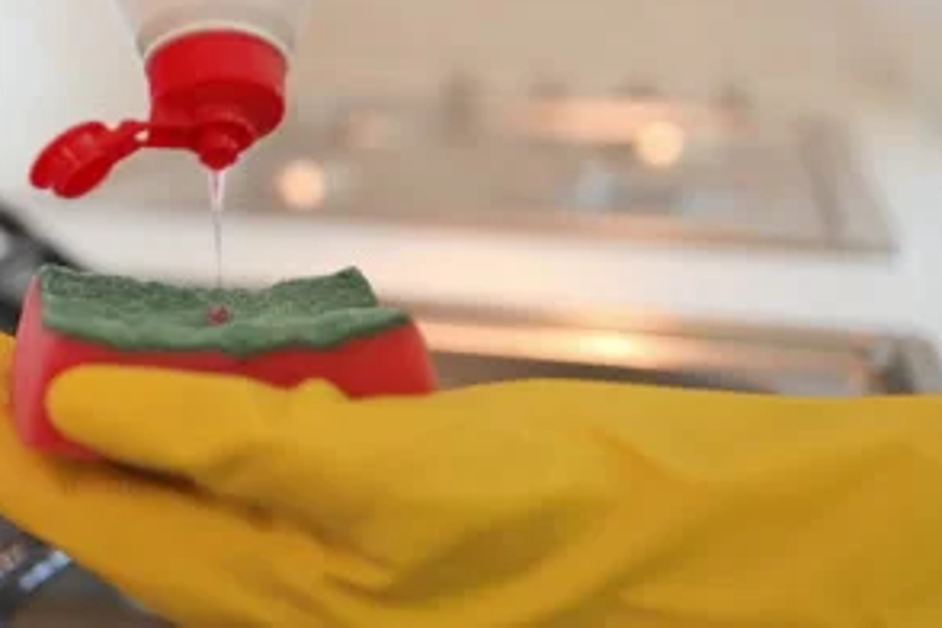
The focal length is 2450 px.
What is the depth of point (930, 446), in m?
0.50
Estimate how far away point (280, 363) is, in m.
0.52
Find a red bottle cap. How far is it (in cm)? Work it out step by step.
Location: (181, 110)
Edge pixels: (30, 181), (283, 62)
Span in the image = sqrt((283 - 30)^2 + (181 - 62)^2) = 280 px
Real span: about 6.4 cm
Distance from the camera = focal length * real span / span in the image = 2450 * 6.4 / 280 = 56.0 cm
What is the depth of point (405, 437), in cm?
48.7
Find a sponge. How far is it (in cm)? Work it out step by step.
Location: (209, 338)
Edge pixels: (17, 341), (418, 334)
Span in the image = sqrt((418 - 17)^2 + (341 - 334)^2) = 401 px
Real span: about 8.5 cm
Distance from the camera = focal length * real span / span in the image = 2450 * 8.5 / 401 = 51.9 cm
